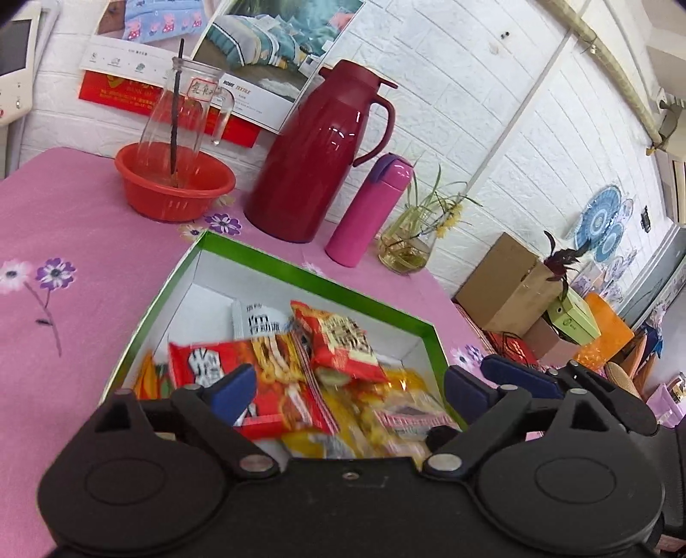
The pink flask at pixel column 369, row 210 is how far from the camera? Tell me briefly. That's 488 millimetres.
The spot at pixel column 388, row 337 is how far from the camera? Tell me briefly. That's 378 millimetres.
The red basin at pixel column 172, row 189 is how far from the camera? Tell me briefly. That's 320 millimetres.
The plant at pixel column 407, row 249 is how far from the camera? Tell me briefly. That's 601 millimetres.
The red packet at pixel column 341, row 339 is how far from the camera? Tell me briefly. That's 265 millimetres.
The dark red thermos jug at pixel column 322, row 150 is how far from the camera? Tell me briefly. That's 443 millimetres.
